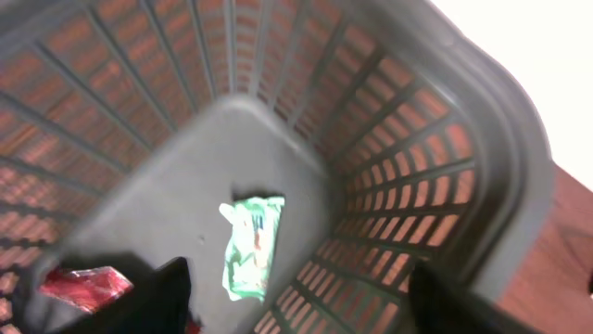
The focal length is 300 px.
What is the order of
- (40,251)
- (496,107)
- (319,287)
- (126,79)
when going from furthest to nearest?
(40,251)
(319,287)
(126,79)
(496,107)

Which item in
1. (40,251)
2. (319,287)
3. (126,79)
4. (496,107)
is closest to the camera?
(496,107)

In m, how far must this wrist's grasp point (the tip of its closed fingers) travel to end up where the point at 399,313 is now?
0.12

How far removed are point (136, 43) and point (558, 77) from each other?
0.52 metres

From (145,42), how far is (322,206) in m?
0.27

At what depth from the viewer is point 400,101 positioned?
24.1cm

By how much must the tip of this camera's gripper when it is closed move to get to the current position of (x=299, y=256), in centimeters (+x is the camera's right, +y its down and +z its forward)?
(0.2, 7.7, 28.2)

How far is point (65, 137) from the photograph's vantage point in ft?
0.78

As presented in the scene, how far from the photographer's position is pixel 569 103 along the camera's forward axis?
428 millimetres

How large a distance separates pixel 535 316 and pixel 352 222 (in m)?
0.36

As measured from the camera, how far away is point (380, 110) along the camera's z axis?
266mm

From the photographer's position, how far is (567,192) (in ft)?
1.69

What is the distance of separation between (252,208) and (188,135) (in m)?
0.13

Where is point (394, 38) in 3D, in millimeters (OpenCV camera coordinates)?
(66, -89, 206)

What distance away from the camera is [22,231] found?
0.27 meters

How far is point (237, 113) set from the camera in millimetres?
405

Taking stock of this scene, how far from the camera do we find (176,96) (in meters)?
0.32

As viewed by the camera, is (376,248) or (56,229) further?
(56,229)

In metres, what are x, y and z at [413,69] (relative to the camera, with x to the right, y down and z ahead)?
(0.081, -0.070, 0.212)

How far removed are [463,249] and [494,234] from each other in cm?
1.8

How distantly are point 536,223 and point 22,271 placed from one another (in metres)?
0.45

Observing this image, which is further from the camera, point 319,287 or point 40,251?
point 40,251

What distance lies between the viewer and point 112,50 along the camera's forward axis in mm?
216

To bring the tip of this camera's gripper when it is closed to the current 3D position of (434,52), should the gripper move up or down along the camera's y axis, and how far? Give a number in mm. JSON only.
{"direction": "up", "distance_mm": 109}

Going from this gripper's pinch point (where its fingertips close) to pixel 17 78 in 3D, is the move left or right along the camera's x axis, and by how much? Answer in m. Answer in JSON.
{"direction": "left", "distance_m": 0.168}

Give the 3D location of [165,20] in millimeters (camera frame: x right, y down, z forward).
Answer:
(-106, -116, 237)

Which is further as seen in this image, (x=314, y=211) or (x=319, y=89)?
(x=314, y=211)
